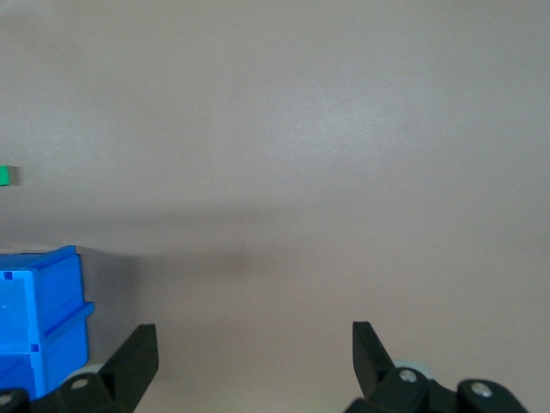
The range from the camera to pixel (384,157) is 60.1 cm.
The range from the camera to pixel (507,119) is 58.5 cm.
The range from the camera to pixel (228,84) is 59.0 cm.
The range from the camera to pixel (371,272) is 63.3 cm.
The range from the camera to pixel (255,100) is 59.3 cm.
